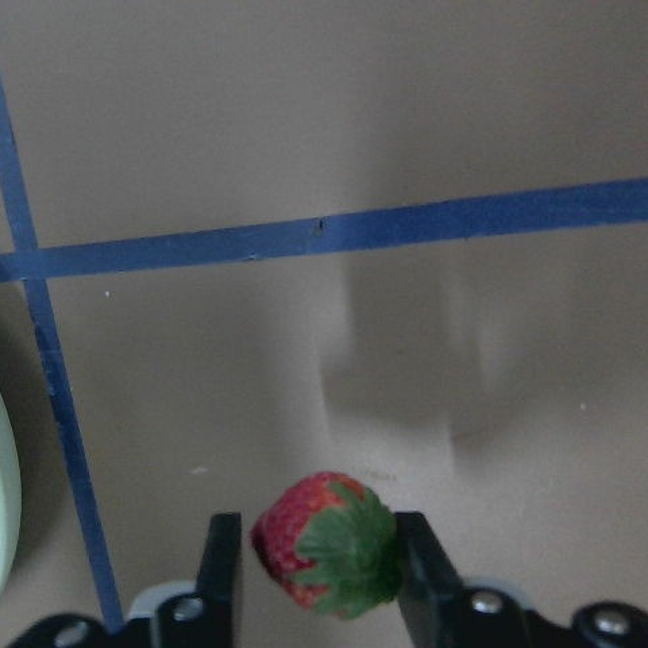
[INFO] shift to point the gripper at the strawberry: Right 0.0 cm, then up 1.4 cm
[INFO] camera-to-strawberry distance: 13.6 cm
